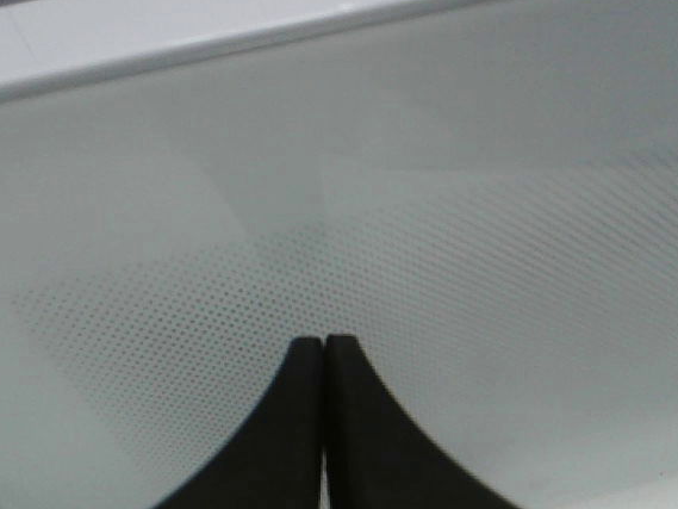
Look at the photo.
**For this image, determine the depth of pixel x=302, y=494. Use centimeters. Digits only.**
6.8

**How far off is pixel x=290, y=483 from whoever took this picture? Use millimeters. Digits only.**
70

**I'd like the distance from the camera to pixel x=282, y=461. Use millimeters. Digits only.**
75

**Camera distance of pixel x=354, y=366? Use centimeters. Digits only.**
10.3

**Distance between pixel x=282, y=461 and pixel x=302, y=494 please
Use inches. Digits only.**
0.3

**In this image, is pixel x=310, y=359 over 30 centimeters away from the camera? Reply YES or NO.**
NO.

